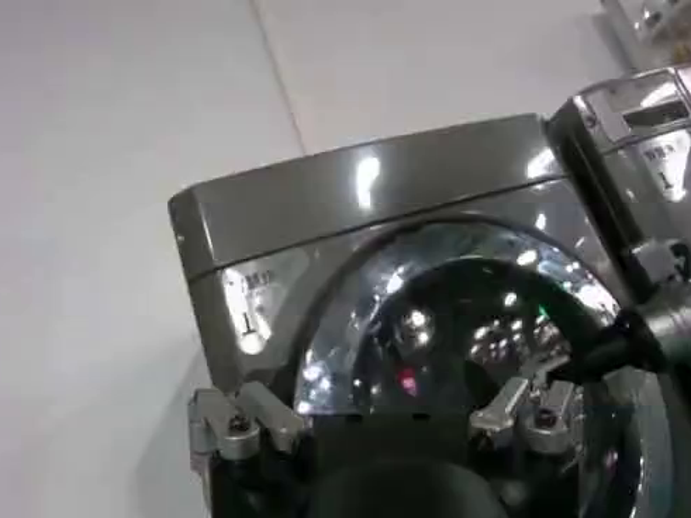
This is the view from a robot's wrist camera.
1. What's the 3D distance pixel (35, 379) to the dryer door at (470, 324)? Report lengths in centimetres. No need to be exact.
145 centimetres.
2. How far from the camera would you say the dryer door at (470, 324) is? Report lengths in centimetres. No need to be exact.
70 centimetres.
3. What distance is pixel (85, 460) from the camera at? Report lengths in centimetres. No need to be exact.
142 centimetres.
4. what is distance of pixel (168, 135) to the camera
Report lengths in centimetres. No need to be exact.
191 centimetres.
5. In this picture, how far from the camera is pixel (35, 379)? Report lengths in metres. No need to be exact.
1.49 metres.
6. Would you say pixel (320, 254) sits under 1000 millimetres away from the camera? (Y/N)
Y.
